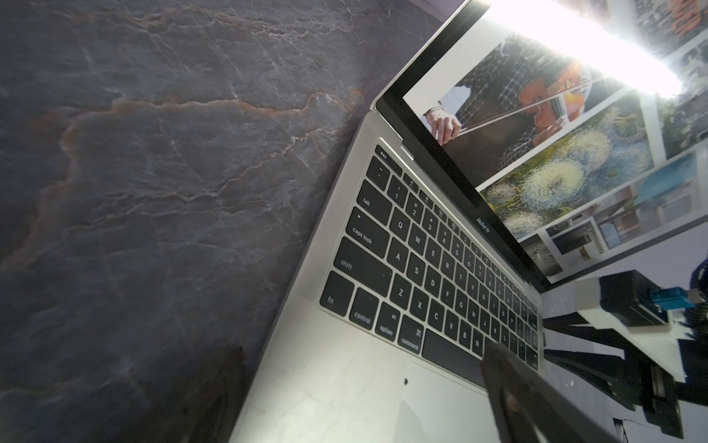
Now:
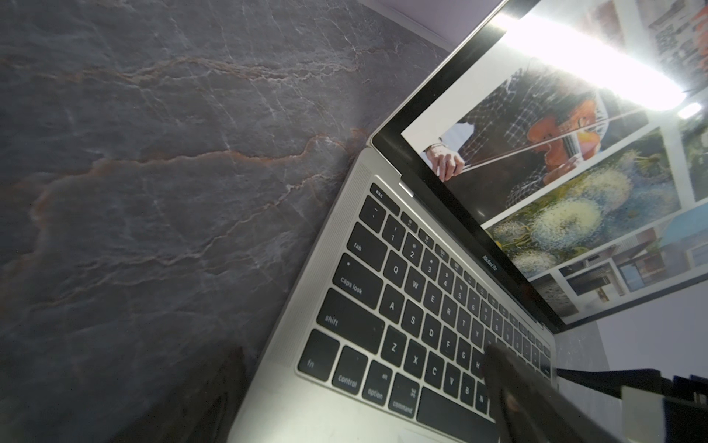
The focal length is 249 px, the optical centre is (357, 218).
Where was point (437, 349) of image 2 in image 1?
[438, 297]
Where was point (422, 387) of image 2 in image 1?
[425, 328]
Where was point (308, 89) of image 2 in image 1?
[307, 47]
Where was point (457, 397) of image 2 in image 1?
[456, 339]
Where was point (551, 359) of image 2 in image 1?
[538, 315]
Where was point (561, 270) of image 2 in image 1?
[547, 230]
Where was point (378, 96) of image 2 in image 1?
[373, 58]
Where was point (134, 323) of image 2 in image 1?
[162, 250]
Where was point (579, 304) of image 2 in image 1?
[563, 263]
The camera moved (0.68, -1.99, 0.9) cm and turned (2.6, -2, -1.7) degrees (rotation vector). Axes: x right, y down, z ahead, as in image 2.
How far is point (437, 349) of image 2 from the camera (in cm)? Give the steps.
Same point in image 1: (438, 297)
Lens distortion: small, but non-square pixels can throw off triangulation
Estimated depth ≈ 16.2 cm
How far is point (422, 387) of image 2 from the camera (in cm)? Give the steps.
Same point in image 1: (425, 328)
Lens distortion: small, but non-square pixels can throw off triangulation
Estimated depth ≈ 14.8 cm
